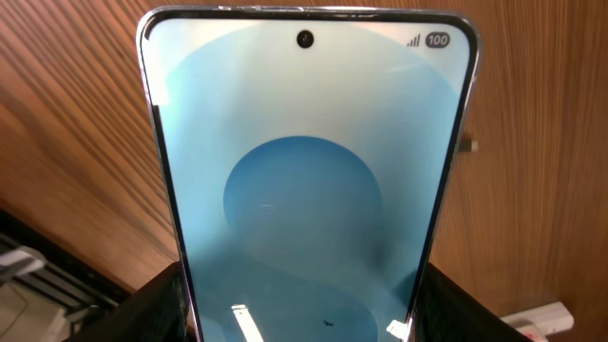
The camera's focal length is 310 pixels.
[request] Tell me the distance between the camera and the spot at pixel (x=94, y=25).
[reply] 20.5 cm from the camera.
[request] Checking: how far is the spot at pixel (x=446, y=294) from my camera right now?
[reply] It's 7.3 cm away.
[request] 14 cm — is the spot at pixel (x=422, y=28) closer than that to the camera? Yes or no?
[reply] Yes
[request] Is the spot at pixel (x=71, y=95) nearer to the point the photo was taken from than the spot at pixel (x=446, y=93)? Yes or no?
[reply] No
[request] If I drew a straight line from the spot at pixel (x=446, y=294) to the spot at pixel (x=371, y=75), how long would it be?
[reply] They're about 5.4 cm apart.
